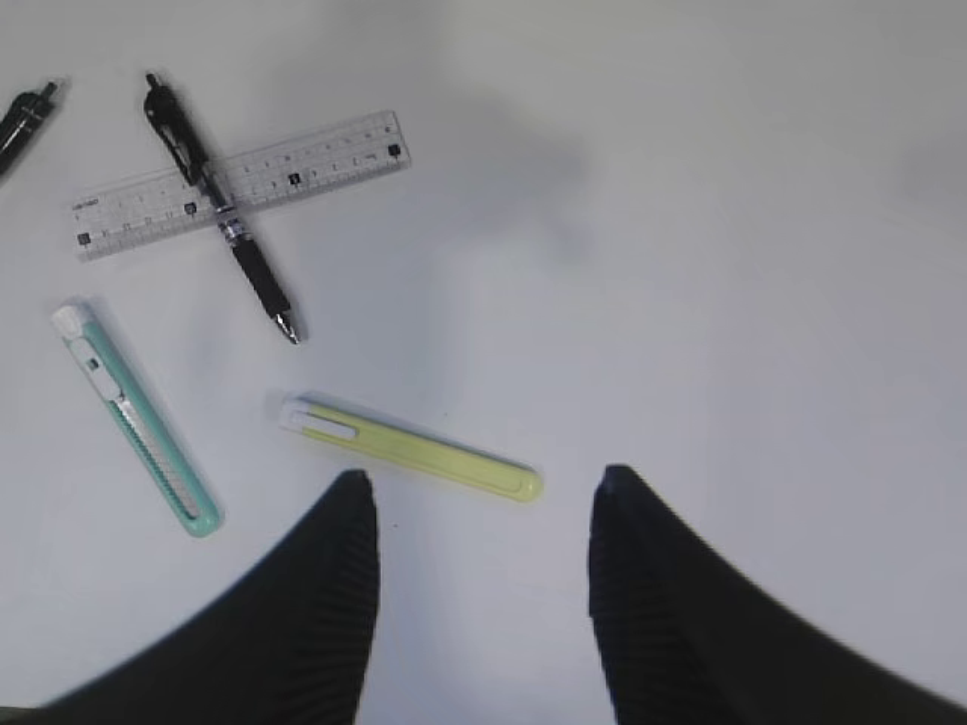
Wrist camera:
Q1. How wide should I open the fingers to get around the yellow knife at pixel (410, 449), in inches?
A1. 0.7 in

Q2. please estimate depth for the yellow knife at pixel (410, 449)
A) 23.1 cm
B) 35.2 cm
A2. B

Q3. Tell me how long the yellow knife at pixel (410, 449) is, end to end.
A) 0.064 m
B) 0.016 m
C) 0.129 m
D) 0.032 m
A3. C

